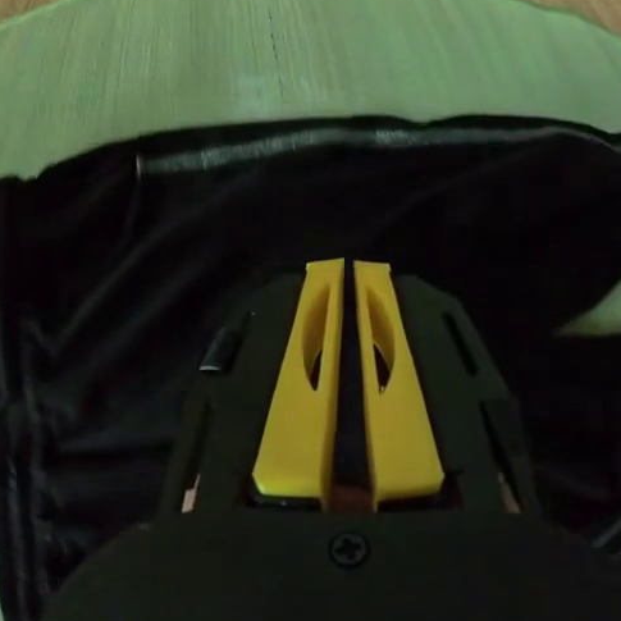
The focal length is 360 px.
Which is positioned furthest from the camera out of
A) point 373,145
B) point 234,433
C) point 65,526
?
point 373,145

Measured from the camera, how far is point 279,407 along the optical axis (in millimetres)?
77

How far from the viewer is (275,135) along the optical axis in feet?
0.758

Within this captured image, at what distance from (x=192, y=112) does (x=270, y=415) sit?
0.239m

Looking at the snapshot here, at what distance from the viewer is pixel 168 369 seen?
19.0 cm

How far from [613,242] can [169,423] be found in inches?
14.46

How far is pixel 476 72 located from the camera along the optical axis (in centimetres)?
26.5

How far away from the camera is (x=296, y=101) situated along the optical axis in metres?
0.239

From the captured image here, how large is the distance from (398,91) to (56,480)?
0.365 m

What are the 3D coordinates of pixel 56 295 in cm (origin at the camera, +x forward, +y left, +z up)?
(18.6, 15.2, 0.6)

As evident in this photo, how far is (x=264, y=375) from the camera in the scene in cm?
8.4

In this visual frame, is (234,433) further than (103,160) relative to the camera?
No

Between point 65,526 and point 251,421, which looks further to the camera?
point 65,526

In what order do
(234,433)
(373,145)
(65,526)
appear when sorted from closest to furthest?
1. (234,433)
2. (65,526)
3. (373,145)

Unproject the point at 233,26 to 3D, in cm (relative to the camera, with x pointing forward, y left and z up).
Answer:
(24.2, 7.2, 23.7)

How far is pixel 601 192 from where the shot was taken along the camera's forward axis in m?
0.241

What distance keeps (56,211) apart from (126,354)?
10.6 centimetres

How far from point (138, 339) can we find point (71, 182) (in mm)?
121

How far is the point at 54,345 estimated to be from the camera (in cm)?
18.0

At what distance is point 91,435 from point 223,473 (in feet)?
0.536

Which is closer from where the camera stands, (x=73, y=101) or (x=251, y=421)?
(x=251, y=421)

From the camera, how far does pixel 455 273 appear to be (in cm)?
21.8

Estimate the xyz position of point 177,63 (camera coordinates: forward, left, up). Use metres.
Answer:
(0.233, 0.111, 0.191)
